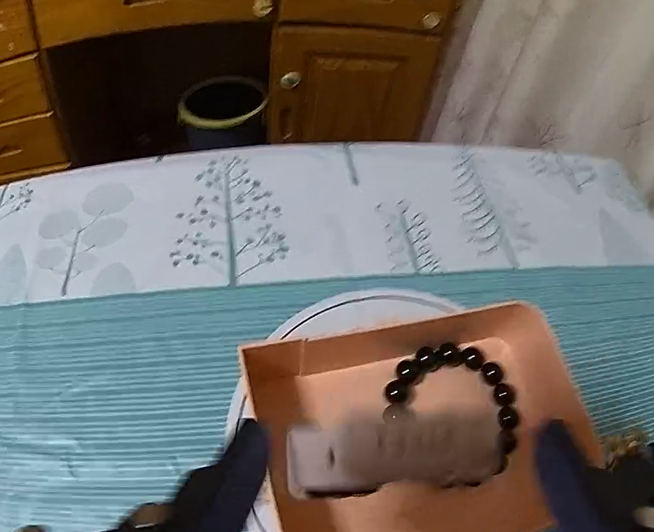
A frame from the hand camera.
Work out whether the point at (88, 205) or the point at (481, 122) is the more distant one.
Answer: The point at (481, 122)
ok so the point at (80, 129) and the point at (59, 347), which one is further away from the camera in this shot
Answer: The point at (80, 129)
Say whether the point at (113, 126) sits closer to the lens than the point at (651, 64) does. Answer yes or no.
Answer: No
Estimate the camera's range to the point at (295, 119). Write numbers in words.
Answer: Thirty-eight inches
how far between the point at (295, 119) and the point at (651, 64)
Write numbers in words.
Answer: Twenty-eight inches
